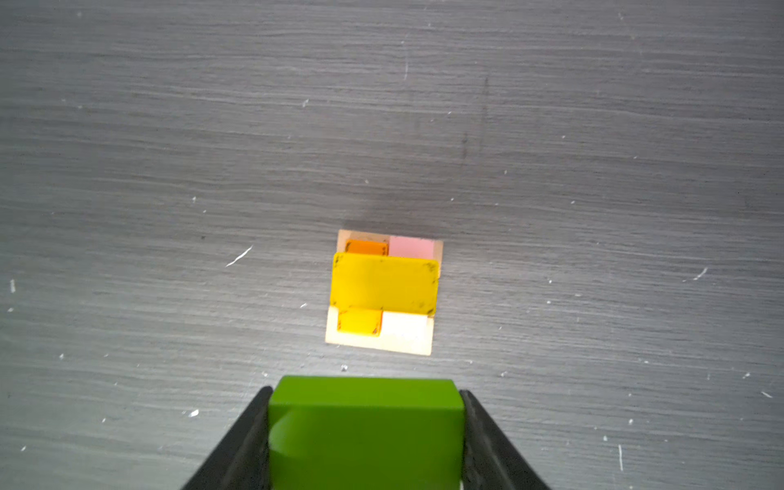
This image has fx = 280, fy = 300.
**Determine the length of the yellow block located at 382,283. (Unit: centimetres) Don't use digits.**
Six centimetres.

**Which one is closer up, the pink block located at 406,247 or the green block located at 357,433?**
The green block.

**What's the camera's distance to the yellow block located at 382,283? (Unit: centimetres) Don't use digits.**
Fifteen centimetres.

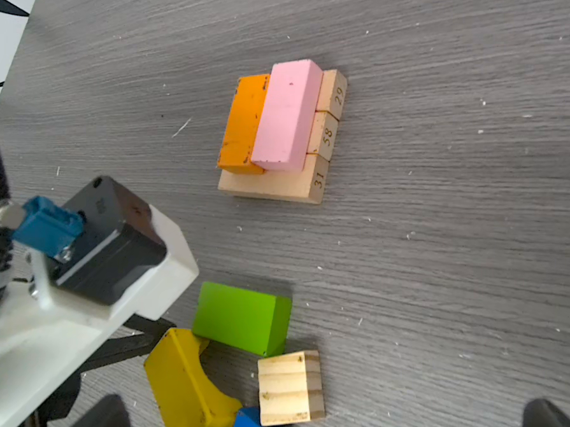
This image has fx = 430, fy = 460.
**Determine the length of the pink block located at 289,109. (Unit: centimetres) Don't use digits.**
Six centimetres.

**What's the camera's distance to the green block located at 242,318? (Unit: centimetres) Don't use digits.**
Twenty-four centimetres.

